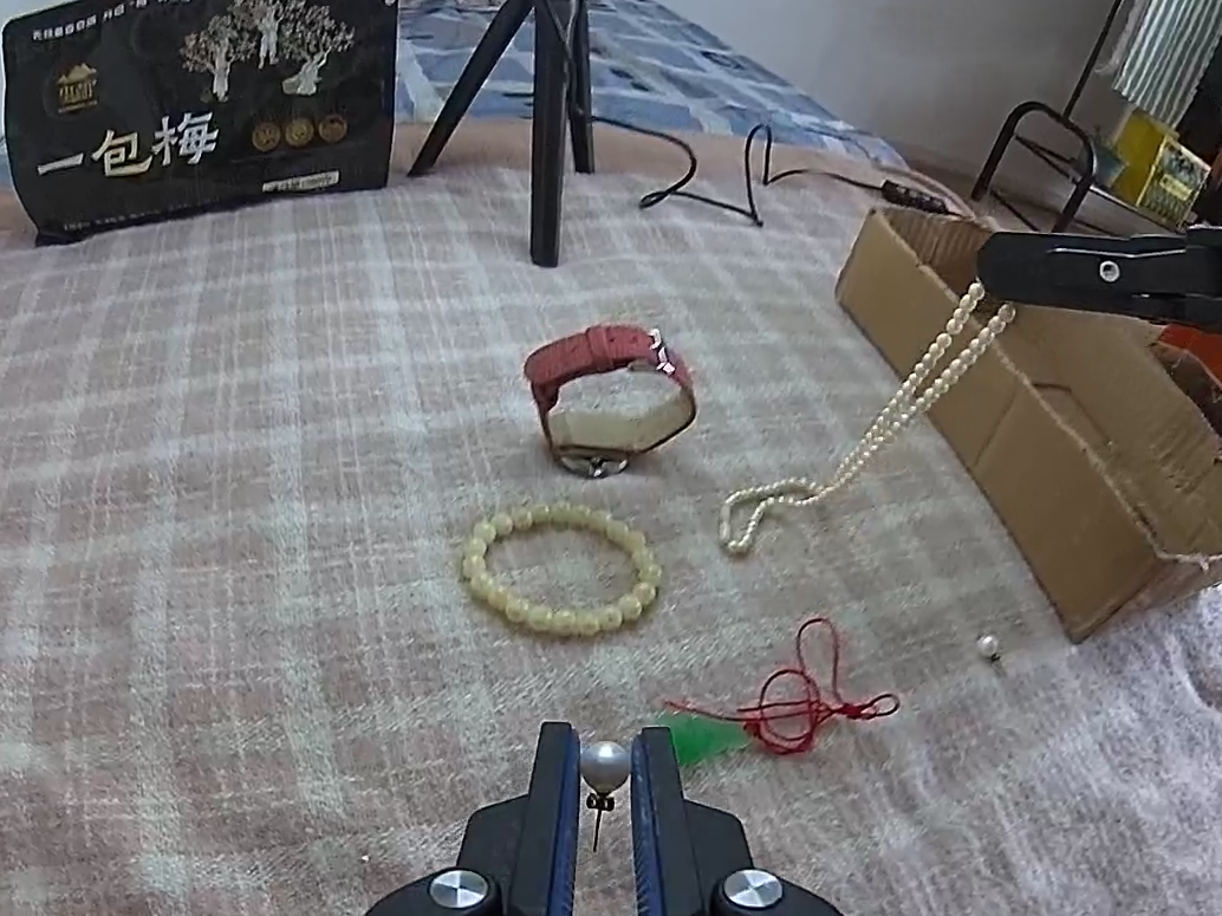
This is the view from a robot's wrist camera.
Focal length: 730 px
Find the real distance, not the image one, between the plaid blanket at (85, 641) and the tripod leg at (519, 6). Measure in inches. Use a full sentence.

The straight-line distance between the plaid blanket at (85, 641) and the tripod leg at (519, 6) is 14.4 in.

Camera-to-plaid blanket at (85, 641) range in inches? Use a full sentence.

The distance between the lens and the plaid blanket at (85, 641) is 7.2 in.

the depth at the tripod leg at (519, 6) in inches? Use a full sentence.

The tripod leg at (519, 6) has a depth from the camera of 12.1 in.

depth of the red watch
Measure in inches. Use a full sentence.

The red watch appears at a camera distance of 10.5 in.

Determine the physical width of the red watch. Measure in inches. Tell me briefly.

The red watch has a width of 2.2 in.

